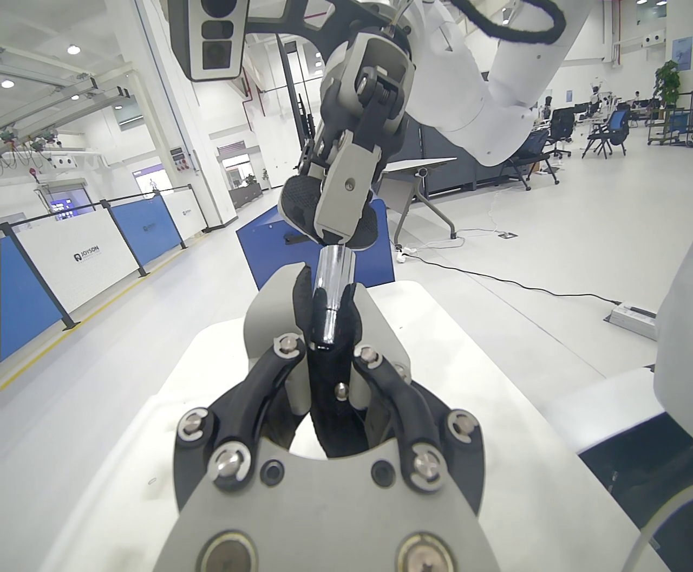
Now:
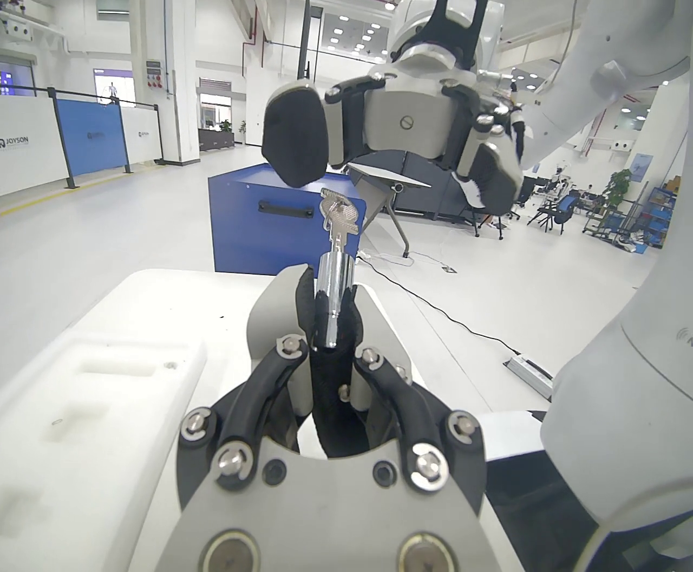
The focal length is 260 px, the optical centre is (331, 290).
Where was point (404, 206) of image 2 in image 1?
[437, 188]
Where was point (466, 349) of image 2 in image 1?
[554, 316]
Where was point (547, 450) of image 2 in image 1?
[668, 411]
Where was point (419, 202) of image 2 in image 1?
[453, 178]
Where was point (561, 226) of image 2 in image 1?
[621, 146]
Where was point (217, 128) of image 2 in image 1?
[244, 183]
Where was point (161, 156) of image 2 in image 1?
[206, 225]
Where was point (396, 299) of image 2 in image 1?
[457, 285]
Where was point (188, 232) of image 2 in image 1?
[243, 282]
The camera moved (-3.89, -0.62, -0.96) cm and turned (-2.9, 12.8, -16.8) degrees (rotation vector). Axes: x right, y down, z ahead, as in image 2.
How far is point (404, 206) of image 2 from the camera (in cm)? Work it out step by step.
Match in image 1: (437, 188)
Lens distortion: small
Without the rotation = (437, 188) rotated by (2.9, -12.8, 16.8) degrees = (401, 206)
Shift in x = 401 - 404 = -3 px, too small to triangulate
Depth ≈ 441.8 cm
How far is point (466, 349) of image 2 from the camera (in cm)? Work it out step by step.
Match in image 1: (554, 316)
Lens distortion: too large to triangulate
Depth ≈ 153.0 cm
